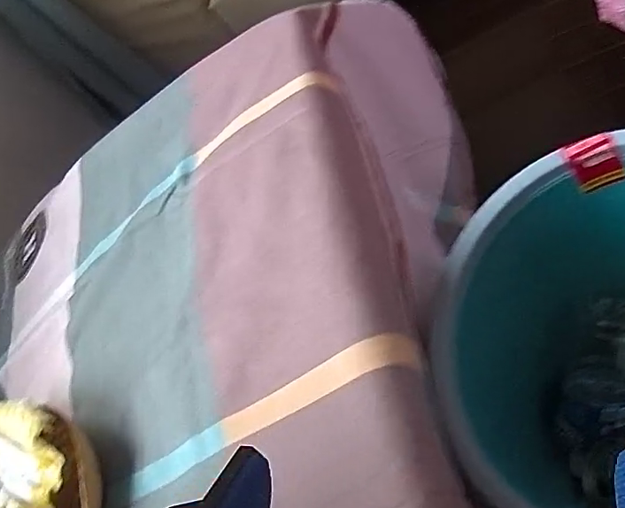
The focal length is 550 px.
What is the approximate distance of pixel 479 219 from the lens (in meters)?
0.297

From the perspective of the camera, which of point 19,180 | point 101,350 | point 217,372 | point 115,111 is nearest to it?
point 217,372

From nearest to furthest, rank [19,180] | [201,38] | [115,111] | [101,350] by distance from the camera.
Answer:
[101,350] < [19,180] < [201,38] < [115,111]

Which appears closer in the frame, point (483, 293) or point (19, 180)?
point (483, 293)

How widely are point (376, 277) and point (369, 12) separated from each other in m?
0.339

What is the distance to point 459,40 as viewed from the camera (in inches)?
42.50

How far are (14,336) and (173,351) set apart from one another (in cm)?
28.4

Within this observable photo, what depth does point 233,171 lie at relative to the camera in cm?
36.0

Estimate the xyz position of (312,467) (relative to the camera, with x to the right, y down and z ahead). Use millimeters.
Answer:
(-3, 94, 229)

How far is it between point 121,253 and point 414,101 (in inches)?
11.71

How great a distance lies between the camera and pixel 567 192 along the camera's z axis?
0.979ft

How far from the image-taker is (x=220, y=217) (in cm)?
34.4

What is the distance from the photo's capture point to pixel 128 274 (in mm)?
385

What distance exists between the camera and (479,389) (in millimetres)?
284

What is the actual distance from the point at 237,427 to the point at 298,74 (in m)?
0.241

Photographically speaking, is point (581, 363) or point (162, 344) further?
point (581, 363)

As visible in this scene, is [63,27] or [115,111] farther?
[115,111]

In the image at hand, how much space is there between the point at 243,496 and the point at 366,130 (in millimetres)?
304

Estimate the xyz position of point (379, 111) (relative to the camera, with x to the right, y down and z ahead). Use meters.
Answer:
(0.054, -0.124, 0.460)

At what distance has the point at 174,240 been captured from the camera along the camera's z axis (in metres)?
0.365

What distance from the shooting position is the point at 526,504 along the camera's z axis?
8.38 inches

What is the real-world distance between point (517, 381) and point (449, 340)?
0.324 ft

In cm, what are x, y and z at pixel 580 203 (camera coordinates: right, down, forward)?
(16.1, -3.4, 30.3)
